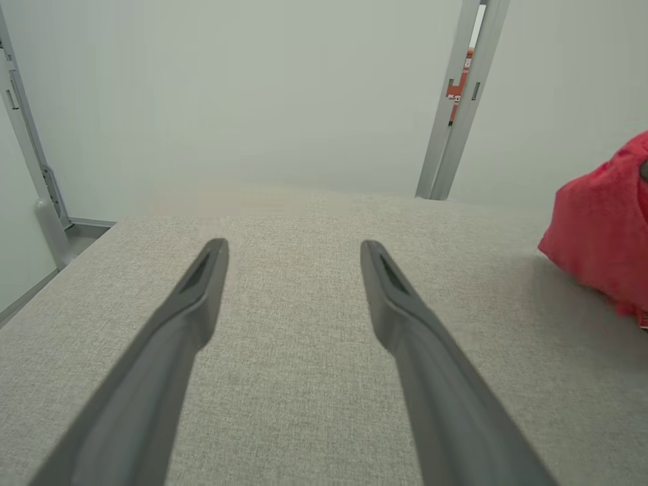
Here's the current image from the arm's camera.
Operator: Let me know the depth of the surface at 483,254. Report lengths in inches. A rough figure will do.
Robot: About 15 in.
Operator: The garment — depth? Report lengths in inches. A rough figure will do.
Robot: About 10 in.
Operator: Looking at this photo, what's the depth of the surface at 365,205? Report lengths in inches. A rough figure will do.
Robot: About 18 in.
